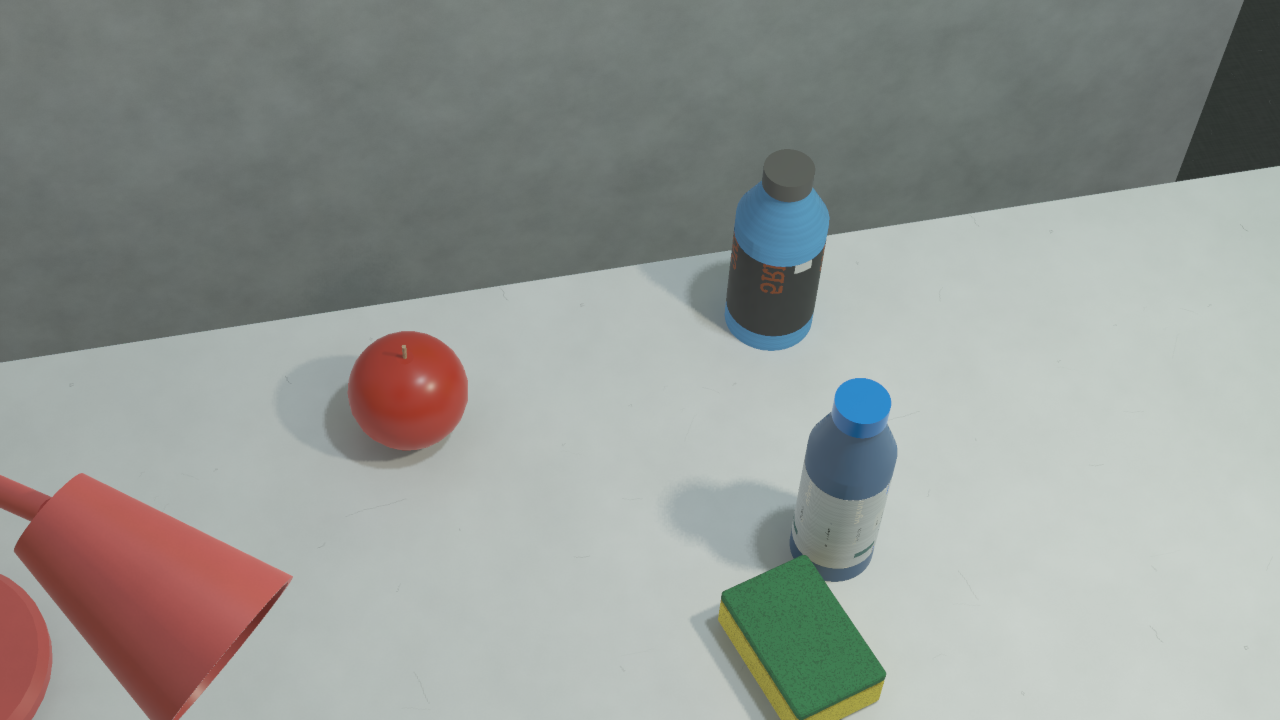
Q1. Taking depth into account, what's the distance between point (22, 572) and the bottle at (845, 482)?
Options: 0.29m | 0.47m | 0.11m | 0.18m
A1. 0.47m

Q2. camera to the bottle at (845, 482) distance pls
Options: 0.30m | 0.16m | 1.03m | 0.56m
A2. 1.03m

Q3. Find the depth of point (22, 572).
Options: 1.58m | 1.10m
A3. 1.10m

